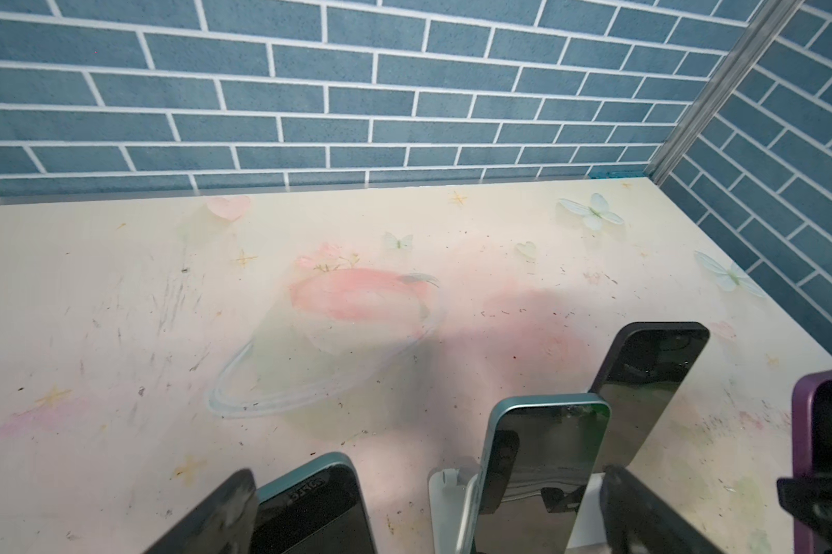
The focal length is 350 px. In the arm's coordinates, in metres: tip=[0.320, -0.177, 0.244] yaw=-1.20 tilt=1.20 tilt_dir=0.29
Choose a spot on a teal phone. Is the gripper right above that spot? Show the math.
Teal phone: pixel (544, 431)
Where the gripper would land: below the picture
Error right in the picture ≈ 0.082 m
Error up in the picture ≈ 0.043 m
Picture right, in the arm's axes = (cos(yaw), sin(yaw)) = (cos(-1.20), sin(-1.20)) = (0.362, -0.932)
Picture up, in the arm's axes = (-sin(yaw), cos(yaw)) = (0.932, 0.362)
Move = error right · picture right + error up · picture up = 0.082 · (0.362, -0.932) + 0.043 · (0.932, 0.362) = (0.070, -0.061) m
New position = tip + move = (0.320, -0.177) + (0.070, -0.061) = (0.390, -0.238) m
Distance to move = √(0.070² + (-0.061)²) = 0.093 m
Lined up (within 0.02 m)? 0.093 ≥ 0.02, so no
